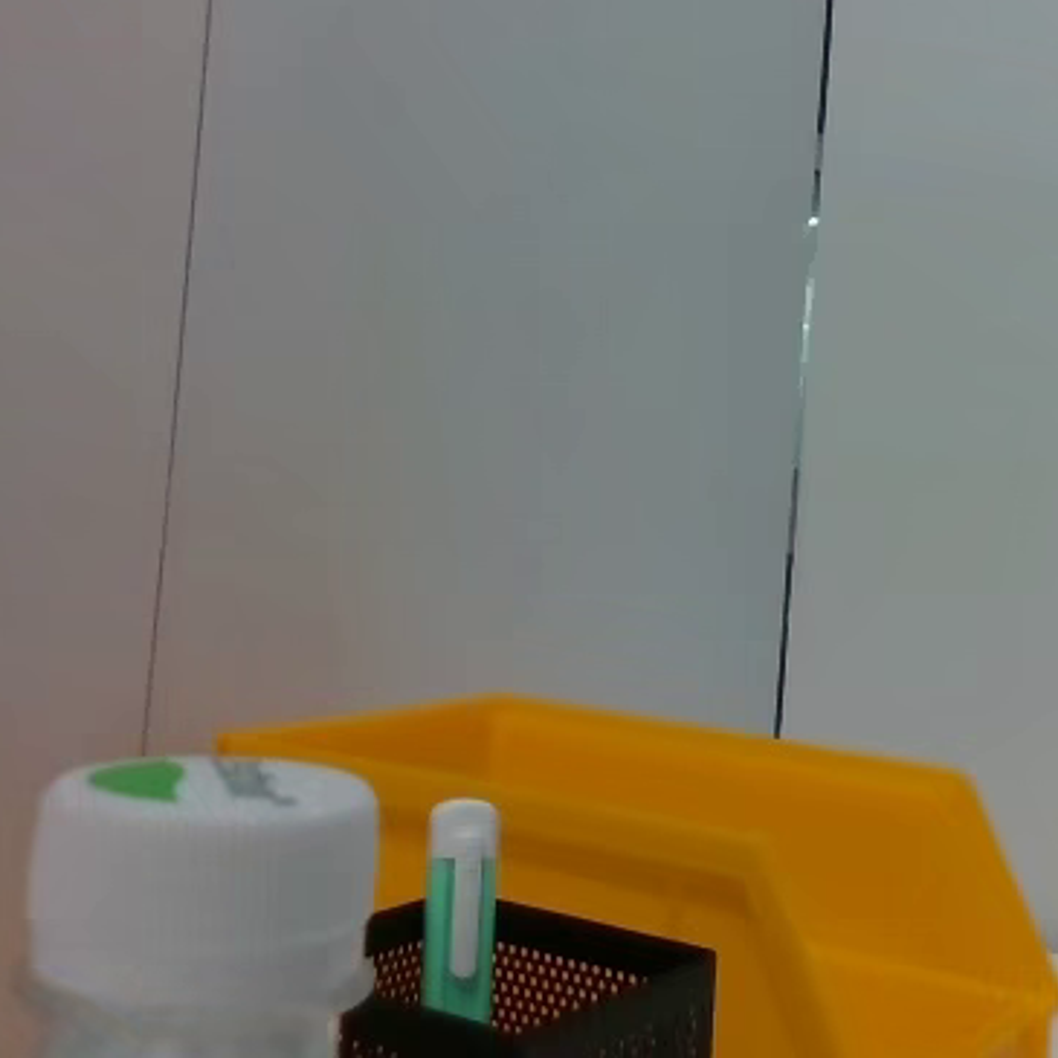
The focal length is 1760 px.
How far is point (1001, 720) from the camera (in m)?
0.837
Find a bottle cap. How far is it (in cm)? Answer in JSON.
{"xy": [198, 842], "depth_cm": 15.3}
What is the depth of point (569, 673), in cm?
74.9
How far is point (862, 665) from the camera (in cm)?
87.4
